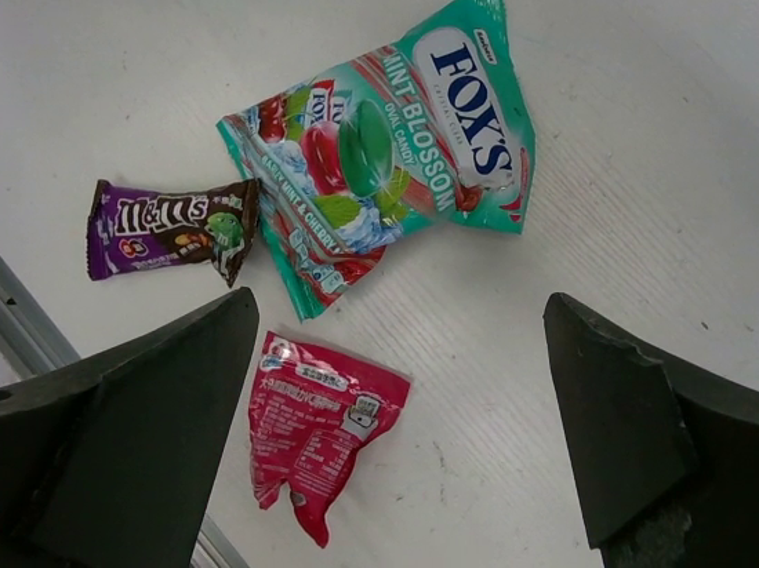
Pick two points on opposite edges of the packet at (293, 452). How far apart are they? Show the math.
Physical size: about 9.5 cm
Endpoints: (266, 508), (343, 354)
Size in pixels = sqrt((343 - 266)^2 + (508 - 354)^2) = 172 px
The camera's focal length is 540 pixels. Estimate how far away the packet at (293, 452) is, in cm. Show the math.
Depth = focal length * physical size / size in pixels = 540 * 9.5 / 172 = 29.8 cm
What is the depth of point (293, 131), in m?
0.29
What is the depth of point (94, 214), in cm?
32.9
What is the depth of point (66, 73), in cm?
35.1
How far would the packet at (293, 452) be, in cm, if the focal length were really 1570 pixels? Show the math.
Depth = focal length * physical size / size in pixels = 1570 * 9.5 / 172 = 86.7 cm
